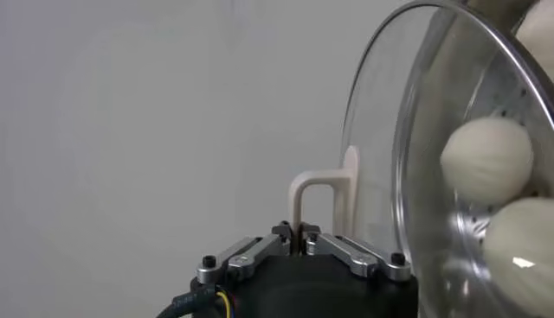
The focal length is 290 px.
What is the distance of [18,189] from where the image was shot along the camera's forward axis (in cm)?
51.4

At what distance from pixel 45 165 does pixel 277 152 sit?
0.416 meters

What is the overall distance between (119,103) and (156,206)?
0.189 meters

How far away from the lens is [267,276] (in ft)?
0.510

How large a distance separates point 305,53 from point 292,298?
41.2 centimetres

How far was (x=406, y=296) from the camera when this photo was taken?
0.143m

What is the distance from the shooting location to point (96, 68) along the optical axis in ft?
1.570

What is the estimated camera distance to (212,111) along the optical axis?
1.575 feet

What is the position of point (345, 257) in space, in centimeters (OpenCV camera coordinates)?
(4.0, 5.5, 16.7)

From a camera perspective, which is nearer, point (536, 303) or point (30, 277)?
point (536, 303)

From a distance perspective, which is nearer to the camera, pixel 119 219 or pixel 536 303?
pixel 536 303

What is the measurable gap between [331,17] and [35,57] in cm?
50.4

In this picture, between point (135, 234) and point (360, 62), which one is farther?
point (135, 234)

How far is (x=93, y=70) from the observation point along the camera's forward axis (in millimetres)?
479

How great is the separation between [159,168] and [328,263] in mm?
406

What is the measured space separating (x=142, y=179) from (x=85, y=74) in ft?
0.659

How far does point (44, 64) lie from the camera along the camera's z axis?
0.484 meters

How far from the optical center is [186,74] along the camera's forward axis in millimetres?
471

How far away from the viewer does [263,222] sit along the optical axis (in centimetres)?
50.2

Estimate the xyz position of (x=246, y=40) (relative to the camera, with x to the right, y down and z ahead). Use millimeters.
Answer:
(-50, -201, 462)

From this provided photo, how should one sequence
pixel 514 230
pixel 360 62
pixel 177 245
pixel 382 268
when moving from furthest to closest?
pixel 177 245, pixel 360 62, pixel 514 230, pixel 382 268

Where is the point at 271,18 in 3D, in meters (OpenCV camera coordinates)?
(-0.009, -0.233, 0.457)

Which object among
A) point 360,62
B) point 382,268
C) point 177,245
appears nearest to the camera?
point 382,268
